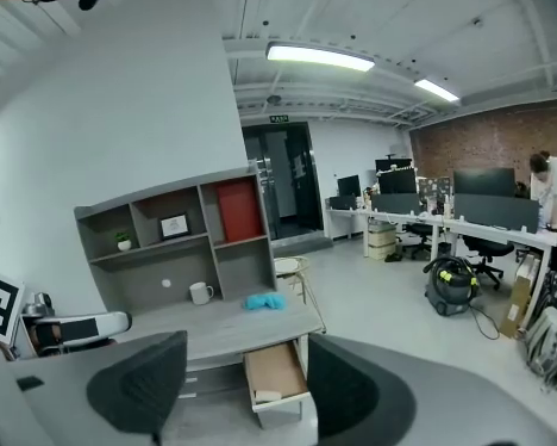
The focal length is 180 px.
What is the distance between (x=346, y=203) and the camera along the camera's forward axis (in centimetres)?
336.3

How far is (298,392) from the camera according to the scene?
18.41 inches

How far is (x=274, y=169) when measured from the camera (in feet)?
13.987

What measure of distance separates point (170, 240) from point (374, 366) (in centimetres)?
83.1

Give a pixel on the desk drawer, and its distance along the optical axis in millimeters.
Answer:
(275,375), 518 millimeters

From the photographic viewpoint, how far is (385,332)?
1.294 meters

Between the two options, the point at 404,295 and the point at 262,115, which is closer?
the point at 404,295

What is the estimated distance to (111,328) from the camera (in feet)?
0.372

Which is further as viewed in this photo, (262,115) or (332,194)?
(332,194)

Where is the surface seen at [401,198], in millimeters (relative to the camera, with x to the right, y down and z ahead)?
(1554, -332, 2128)

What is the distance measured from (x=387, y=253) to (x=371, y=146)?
2.749 metres

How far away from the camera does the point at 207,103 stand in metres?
0.797

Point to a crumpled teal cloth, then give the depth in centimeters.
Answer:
(264, 302), 70.7 centimeters

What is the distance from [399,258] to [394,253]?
169 millimetres

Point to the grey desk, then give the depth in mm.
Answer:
(216, 329), 575 mm

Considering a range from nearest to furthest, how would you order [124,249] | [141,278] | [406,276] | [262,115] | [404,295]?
[124,249] → [141,278] → [404,295] → [406,276] → [262,115]

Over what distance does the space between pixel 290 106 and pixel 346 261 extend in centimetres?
304.0

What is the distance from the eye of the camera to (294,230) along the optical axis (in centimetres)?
429.8

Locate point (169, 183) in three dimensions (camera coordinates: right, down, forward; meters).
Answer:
(-0.507, -0.204, 0.748)

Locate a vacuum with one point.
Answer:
[450, 283]

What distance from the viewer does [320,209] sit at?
4015mm

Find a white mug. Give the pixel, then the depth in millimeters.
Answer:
(202,291), 775 millimeters
